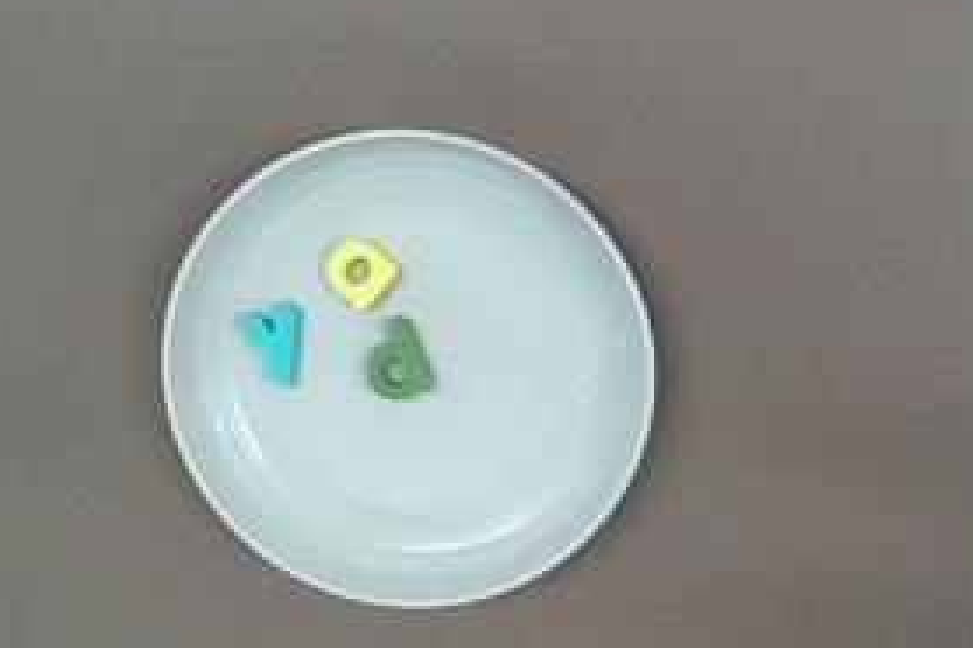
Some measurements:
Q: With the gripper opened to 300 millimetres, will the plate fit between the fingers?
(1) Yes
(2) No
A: 1
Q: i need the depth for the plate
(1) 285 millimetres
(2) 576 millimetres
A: 2
